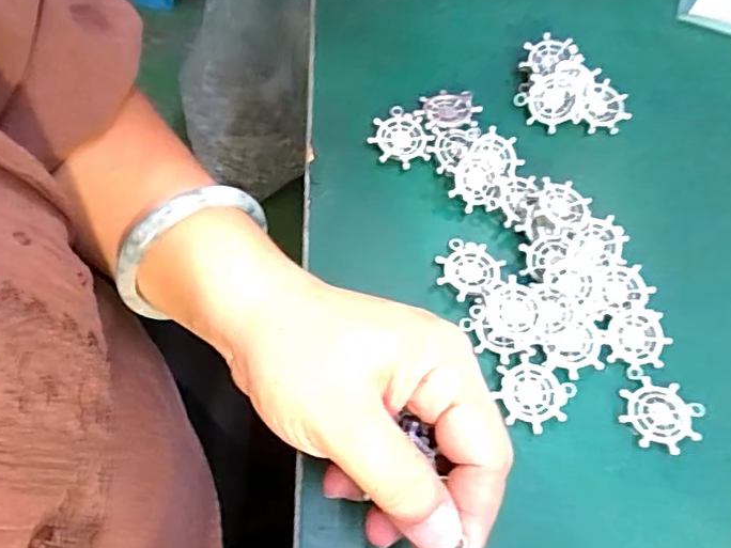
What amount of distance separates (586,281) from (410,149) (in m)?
0.108

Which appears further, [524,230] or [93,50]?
[524,230]

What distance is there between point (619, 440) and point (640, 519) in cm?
3.3

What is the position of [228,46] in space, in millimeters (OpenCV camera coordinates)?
(-238, -389, 1014)

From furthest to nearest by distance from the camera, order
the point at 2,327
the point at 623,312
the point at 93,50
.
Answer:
the point at 623,312
the point at 93,50
the point at 2,327

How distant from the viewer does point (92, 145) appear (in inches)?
9.35

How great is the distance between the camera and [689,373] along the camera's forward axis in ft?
0.980

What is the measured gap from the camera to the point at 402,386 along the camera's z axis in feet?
0.648

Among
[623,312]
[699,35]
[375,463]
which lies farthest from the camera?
[699,35]

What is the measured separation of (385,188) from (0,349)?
202mm

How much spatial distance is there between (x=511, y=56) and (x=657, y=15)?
0.100m

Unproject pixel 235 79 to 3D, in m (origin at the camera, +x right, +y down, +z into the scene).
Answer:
(-0.241, -0.356, 1.087)

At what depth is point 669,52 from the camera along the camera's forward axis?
1.229 feet

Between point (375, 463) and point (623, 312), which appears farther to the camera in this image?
point (623, 312)

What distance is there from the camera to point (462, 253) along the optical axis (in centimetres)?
30.3

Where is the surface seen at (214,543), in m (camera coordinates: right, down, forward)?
(-0.082, 0.145, 0.315)

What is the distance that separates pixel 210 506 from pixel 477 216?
0.209m

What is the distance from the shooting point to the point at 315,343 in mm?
190

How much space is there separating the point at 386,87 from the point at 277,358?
19.3cm

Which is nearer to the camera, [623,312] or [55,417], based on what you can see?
[55,417]

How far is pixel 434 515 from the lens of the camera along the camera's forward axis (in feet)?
0.633

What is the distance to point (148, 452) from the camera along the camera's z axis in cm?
25.9

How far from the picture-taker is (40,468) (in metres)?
0.161
